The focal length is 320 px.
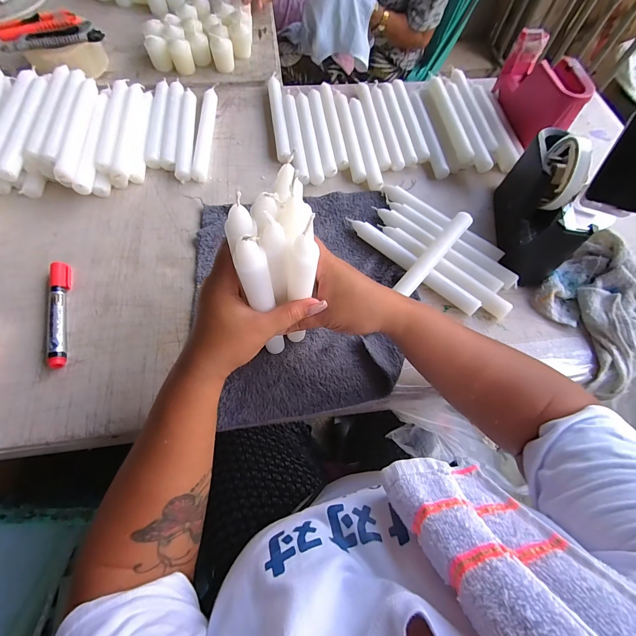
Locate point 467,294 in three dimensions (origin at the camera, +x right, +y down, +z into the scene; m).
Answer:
(0.189, -0.030, 0.410)

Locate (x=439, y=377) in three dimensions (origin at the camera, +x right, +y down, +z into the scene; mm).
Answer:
(116, 57, 309)

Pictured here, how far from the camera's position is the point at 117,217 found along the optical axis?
18.09 inches

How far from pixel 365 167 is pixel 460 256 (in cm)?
20.8

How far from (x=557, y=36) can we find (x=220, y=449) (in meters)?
2.28

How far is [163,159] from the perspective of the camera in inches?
19.30

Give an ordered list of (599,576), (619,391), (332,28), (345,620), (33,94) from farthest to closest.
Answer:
(332,28), (33,94), (619,391), (345,620), (599,576)

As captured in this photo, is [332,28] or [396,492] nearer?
[396,492]

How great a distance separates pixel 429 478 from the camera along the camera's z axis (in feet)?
0.79

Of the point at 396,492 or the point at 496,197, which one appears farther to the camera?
the point at 496,197

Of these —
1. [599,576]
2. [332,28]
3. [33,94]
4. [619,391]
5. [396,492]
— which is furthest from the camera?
[332,28]

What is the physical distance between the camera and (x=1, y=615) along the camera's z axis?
638 millimetres

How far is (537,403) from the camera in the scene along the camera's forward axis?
278 mm

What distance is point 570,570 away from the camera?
0.16 meters

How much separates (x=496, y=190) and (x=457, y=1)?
88.2 cm

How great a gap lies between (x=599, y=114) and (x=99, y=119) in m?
0.86

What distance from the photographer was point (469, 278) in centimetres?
42.0

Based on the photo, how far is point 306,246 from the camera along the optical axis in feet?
0.70

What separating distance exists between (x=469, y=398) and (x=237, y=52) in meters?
0.72

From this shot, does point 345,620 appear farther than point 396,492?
No

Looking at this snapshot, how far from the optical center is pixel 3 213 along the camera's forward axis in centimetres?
45.0

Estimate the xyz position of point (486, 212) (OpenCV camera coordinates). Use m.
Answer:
(0.257, -0.161, 0.497)

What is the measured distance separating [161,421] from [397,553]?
0.20 m
